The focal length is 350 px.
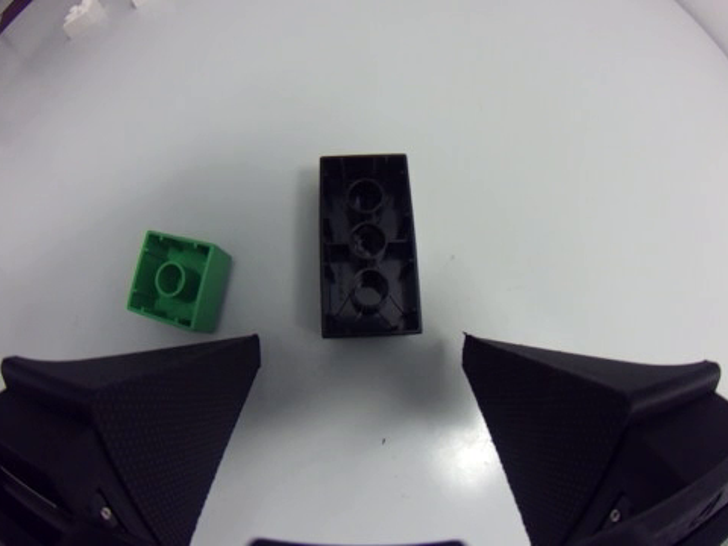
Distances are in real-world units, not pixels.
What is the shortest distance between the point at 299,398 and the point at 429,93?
0.15 metres

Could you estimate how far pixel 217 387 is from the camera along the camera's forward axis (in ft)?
0.27

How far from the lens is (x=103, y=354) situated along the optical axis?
12.3 cm

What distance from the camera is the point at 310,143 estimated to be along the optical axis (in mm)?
143

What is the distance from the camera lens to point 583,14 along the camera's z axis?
0.576 feet

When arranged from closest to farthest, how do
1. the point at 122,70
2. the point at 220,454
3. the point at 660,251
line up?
1. the point at 220,454
2. the point at 660,251
3. the point at 122,70

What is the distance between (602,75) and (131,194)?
289 mm

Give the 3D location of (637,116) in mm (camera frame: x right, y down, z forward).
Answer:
(179, -99, 154)

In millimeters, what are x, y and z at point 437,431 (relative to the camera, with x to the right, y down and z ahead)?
(28, 61, 121)

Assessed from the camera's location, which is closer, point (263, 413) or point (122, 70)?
point (263, 413)

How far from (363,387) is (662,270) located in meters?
0.17

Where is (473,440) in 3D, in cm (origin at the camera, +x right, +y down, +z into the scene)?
(4.3, 6.6, 12.0)

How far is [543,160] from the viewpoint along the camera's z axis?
0.14m

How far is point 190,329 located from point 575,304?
153mm

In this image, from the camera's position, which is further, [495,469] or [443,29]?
[443,29]

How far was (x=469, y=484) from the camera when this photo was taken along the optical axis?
116 mm

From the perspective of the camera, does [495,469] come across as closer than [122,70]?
Yes

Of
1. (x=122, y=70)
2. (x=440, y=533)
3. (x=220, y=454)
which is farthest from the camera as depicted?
(x=122, y=70)

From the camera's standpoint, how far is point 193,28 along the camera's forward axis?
16.2cm

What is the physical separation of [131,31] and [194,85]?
116 mm

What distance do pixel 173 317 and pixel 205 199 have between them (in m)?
0.06

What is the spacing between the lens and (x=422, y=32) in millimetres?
160

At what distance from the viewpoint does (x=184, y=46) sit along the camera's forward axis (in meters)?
0.16
